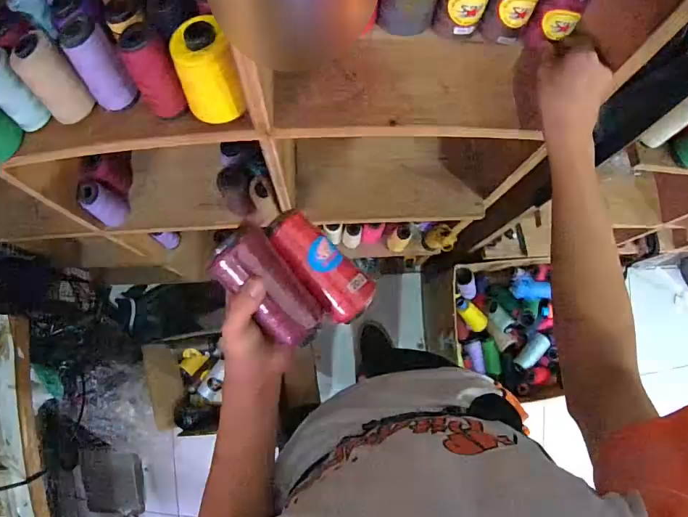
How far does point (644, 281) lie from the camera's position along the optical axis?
1386mm

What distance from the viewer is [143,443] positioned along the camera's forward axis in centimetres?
111.6

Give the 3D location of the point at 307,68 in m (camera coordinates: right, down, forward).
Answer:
(-0.036, -0.182, 0.399)

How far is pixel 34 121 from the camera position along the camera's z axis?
1.199ft

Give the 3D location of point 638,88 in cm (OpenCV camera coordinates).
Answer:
(33.2, -19.0, 39.5)

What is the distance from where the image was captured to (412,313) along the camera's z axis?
1371 millimetres

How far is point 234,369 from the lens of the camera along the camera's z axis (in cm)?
37.1

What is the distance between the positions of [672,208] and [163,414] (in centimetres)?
145.1

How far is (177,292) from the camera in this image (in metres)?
1.469

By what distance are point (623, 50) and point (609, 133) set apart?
13.9cm

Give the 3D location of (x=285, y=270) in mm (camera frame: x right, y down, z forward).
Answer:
(-50, 10, 381)

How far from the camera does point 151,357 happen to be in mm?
1015

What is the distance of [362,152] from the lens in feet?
2.403

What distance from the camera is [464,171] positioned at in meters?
0.741

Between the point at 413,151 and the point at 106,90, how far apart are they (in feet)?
1.634

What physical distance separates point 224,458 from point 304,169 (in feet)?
1.722
